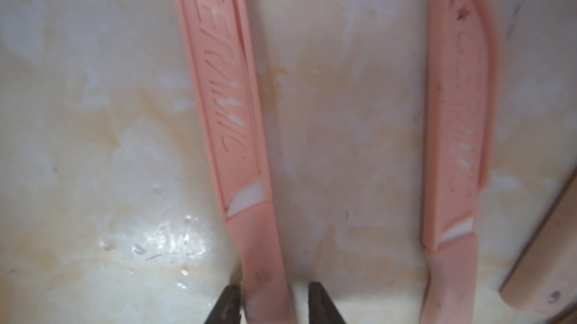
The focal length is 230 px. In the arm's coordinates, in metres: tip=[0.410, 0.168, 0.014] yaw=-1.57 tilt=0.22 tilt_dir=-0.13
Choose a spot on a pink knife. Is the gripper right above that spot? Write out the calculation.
Pink knife: pixel (235, 131)
Spot straight below the gripper: (270, 304)
Offset right in the image ≈ -0.012 m
Offset up in the image ≈ 0.066 m
Image right, in the arm's axes = (cos(yaw), sin(yaw)) = (cos(-1.57), sin(-1.57)) = (0.001, -1.000)
Image up, in the arm's axes = (-sin(yaw), cos(yaw)) = (1.000, 0.001)
Move = offset right × image right + offset up × image up = -0.012 × (0.001, -1.000) + 0.066 × (1.000, 0.001) = (0.066, 0.012) m
Target = tip + move = (0.410, 0.168) + (0.066, 0.012) = (0.476, 0.180) m
Length of the move = √(0.066² + 0.012²) = 0.067 m
Lined up (within 0.02 m)? 0.067 ≥ 0.02, so no
